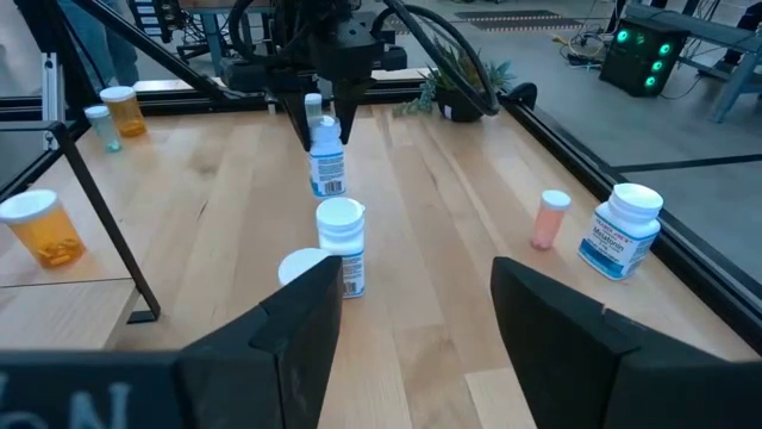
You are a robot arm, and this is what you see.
Out of the white cap @ column 27, row 206 and the white bottle @ column 625, row 227, which is closer to where the gripper's fingertips are?
Answer: white bottle
Keeping the white cap @ column 27, row 206 where it is, which way must the white-capped medicine bottle @ column 326, row 150 be moved to reach it, right or left?
Answer: left
Which horizontal direction in the frame should the gripper slide to line up with the small pink bottle @ column 556, row 201?
Answer: right
